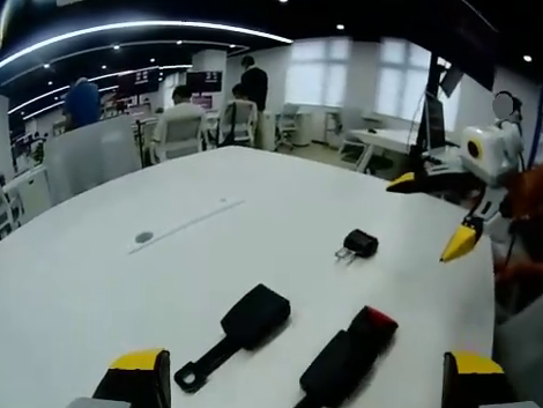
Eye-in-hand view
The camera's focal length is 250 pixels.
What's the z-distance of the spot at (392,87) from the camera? ~11.0 ft
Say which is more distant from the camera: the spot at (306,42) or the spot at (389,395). the spot at (306,42)
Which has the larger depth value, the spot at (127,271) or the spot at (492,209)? the spot at (127,271)
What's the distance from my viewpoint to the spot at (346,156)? ~7.7 ft
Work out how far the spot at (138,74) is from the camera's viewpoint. ~8.6 ft
